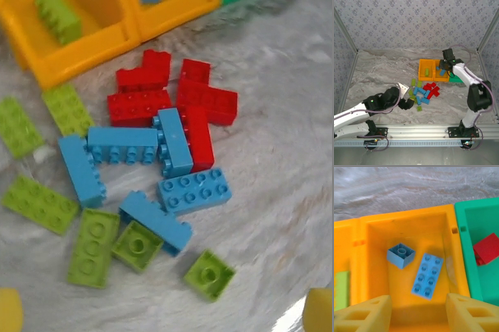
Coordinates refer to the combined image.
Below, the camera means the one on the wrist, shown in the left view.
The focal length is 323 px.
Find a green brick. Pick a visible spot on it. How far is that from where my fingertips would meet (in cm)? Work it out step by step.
Where the fingertips would meet: at (161, 306), depth ~ 9.3 cm
Green brick: at (210, 274), depth ~ 27.0 cm
Ahead = object depth - fingertip depth = 27.0 - 9.3 = 17.7 cm
Right of the fingertips ~ 4.3 cm
Down from the fingertips ~ 3.9 cm
Total distance = sqrt(ahead**2 + right**2 + down**2) = sqrt(17.7**2 + 4.3**2 + 3.9**2) = 18.6 cm
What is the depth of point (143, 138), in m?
0.296
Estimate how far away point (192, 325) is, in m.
0.266
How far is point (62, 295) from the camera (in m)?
0.264
